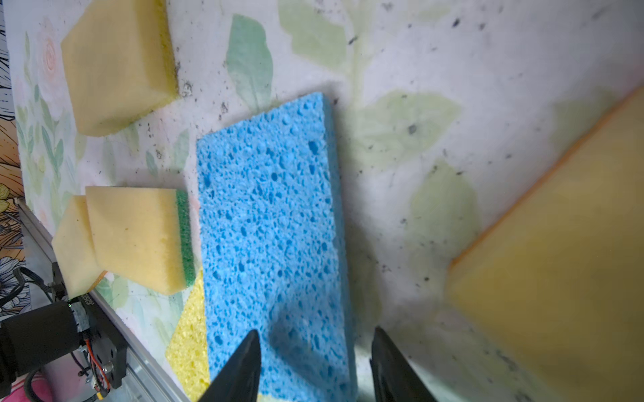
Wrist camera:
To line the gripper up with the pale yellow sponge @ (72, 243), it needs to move 253 mm left.
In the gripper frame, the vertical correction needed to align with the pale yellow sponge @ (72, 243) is 45 mm down.
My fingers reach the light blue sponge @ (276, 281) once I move 16 mm left, 19 mm up and 13 mm forward.
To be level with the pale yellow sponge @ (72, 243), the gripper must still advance 139 mm.
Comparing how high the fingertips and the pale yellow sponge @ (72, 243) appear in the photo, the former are lower.
